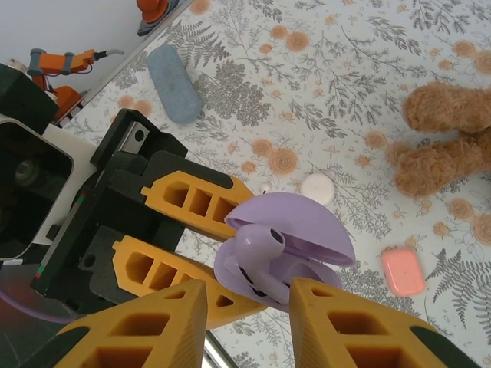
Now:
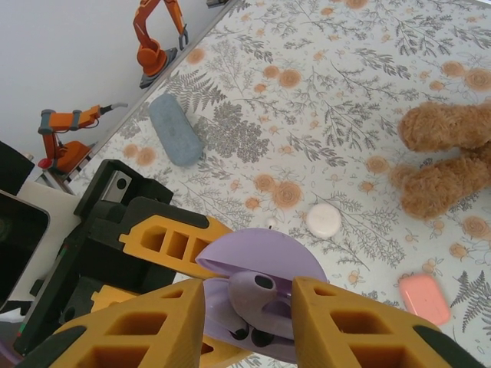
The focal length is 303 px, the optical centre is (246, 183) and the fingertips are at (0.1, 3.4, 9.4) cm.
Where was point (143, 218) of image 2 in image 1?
[166, 173]
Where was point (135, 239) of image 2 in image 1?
[157, 193]
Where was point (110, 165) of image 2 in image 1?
[128, 116]
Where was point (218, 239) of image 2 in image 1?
[248, 200]
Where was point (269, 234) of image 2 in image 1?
[300, 199]
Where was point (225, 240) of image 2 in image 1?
[256, 202]
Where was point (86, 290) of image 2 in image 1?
[107, 239]
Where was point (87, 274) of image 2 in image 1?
[105, 223]
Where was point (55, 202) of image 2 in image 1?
[74, 148]
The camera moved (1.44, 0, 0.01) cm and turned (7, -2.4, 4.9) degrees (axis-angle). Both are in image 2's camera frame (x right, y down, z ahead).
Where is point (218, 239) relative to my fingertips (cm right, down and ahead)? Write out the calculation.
In image 1: (248, 200)
Lens distortion: small
Corrected for the turn = (248, 200) rotated by (-7, 2.4, -4.9) degrees = (264, 237)
Parallax in x = 264 - 218 = 46 px
Pixels from centre = 264 - 246 = 18 px
Depth = (focal length * move right - pixels from centre * move ahead) / parallax = (303 * 1.44 - 18 * 0.01) / 46 = (436.32 - 0.18) / 46 = 436.14 / 46 = 9.5 cm
Right of the camera = (x - centre x) * depth / focal length = (218 - 246) * 9.5 / 303 = -0.9 cm
Down from the camera = (y - centre y) * depth / focal length = (239 - 183) * 9.5 / 303 = 1.8 cm
Offset = (right, down, depth) - fingertips = (-0.9, 1.8, 9.5) - (0.1, 3.4, 9.4) = (-1.0, -1.6, 0.1) cm
Would the fingertips close on that exact spot? maybe
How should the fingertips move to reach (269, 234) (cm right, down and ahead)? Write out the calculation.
In image 1: (300, 199)
Lens distortion: small
Corrected for the turn = (300, 199) rotated by (-7, 2.4, -4.9) degrees = (317, 231)
Parallax in x = 317 - 269 = 48 px
Pixels from centre = 317 - 246 = 71 px
Depth = (focal length * move right - pixels from centre * move ahead) / parallax = (303 * 1.44 - 71 * 0.01) / 48 = (436.32 - 0.71) / 48 = 435.61 / 48 = 9.1 cm
Right of the camera = (x - centre x) * depth / focal length = (269 - 246) * 9.1 / 303 = 0.7 cm
Down from the camera = (y - centre y) * depth / focal length = (234 - 183) * 9.1 / 303 = 1.5 cm
Offset = (right, down, depth) - fingertips = (0.7, 1.5, 9.1) - (0.1, 3.4, 9.4) = (0.6, -1.9, -0.3) cm
Would the fingertips close on that exact spot? no
